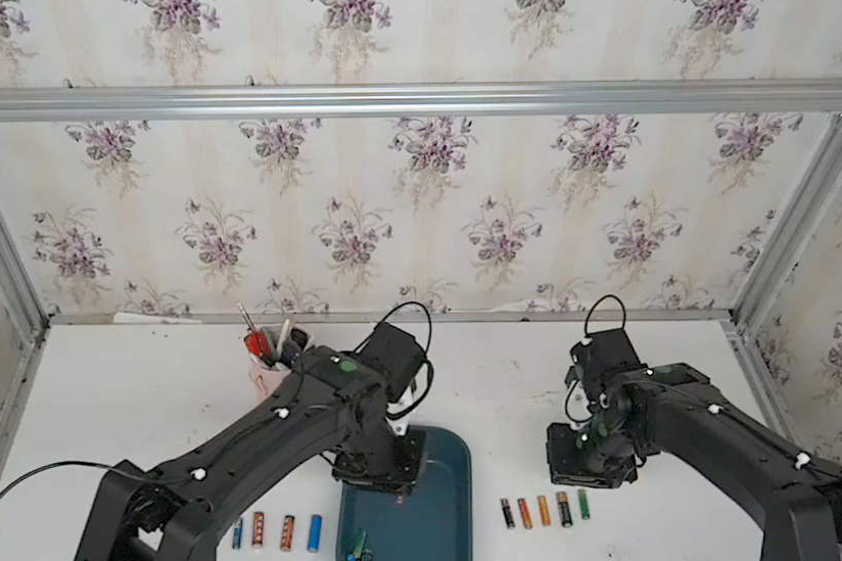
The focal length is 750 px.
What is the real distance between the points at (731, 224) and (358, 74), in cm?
62.0
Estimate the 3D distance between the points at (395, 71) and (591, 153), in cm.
31.0
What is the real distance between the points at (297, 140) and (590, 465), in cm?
59.0
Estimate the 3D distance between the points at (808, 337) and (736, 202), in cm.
23.4
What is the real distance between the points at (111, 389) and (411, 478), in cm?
55.5
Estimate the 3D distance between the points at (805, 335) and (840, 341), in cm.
7.7
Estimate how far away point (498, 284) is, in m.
1.241
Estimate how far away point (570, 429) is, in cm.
87.4
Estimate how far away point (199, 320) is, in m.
1.242
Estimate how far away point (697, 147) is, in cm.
104.9
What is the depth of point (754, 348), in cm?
125.4
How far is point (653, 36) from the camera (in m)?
0.937
